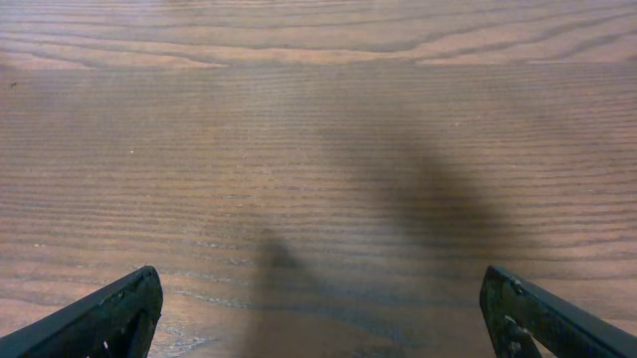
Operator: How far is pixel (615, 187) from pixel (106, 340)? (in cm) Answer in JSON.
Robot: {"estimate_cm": 23.5}
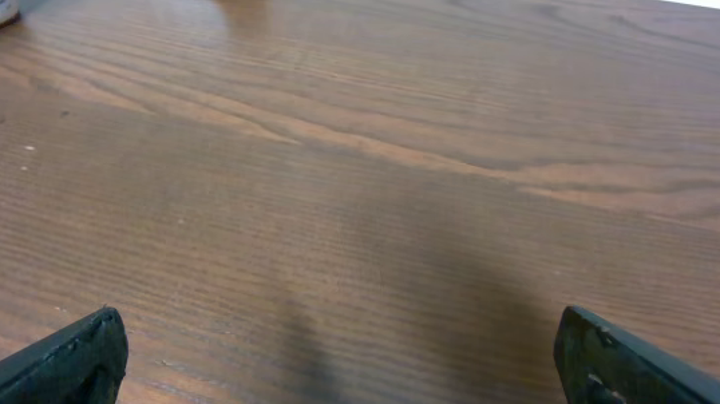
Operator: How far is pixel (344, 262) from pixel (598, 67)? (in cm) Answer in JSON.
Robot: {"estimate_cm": 30.2}
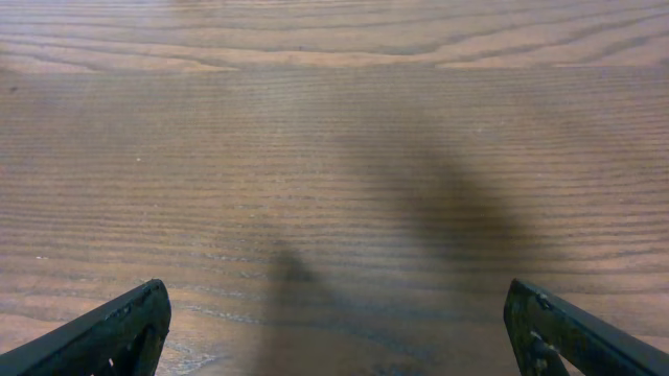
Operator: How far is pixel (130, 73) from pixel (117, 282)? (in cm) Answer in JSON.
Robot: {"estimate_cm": 15.8}
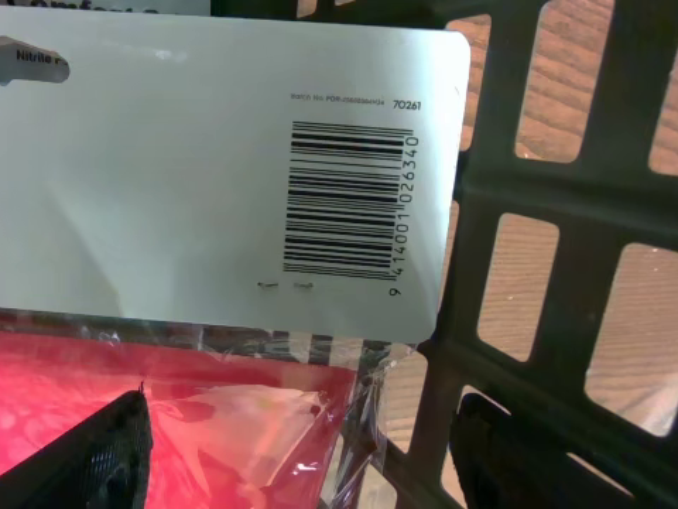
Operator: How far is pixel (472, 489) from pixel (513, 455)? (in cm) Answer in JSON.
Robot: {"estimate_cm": 2.1}
